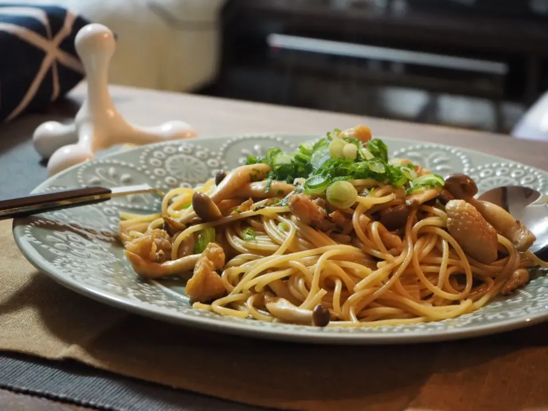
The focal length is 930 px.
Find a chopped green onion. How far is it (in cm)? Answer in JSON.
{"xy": [341, 194], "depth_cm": 41.9}
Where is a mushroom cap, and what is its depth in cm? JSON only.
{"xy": [460, 185], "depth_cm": 43.7}
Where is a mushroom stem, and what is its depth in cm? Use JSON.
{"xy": [233, 185], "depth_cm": 44.9}
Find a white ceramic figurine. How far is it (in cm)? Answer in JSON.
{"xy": [96, 112], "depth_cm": 55.9}
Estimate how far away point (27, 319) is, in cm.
37.9
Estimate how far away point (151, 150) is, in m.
0.512
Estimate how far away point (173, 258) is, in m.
0.431
